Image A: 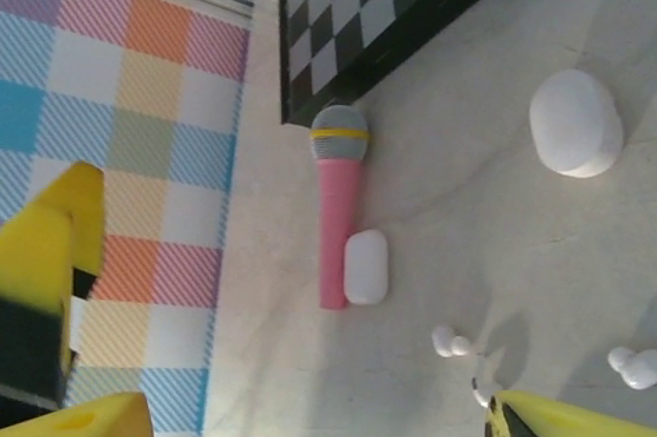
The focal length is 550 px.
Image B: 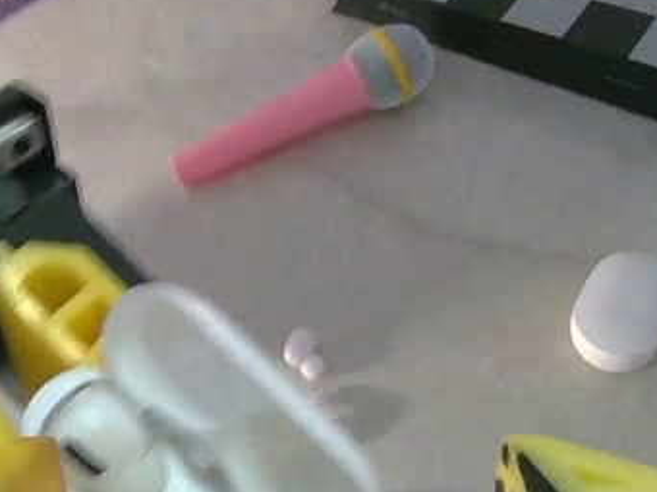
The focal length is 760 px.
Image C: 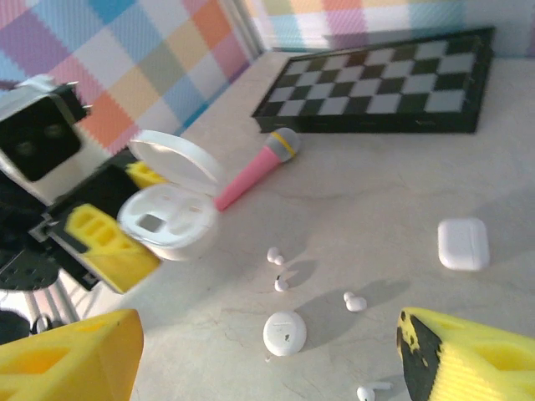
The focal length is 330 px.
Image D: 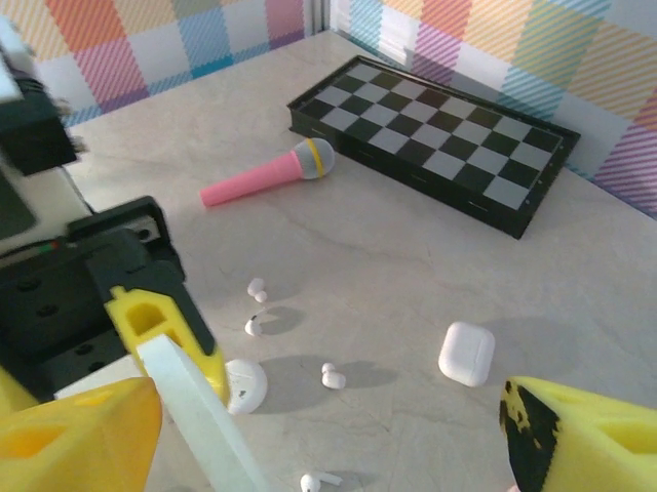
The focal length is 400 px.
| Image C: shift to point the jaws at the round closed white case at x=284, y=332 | Right 2.0 centimetres; down 21.2 centimetres. |
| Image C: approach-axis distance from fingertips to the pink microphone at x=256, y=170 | 43.3 centimetres. |
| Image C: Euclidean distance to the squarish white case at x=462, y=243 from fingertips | 31.2 centimetres. |
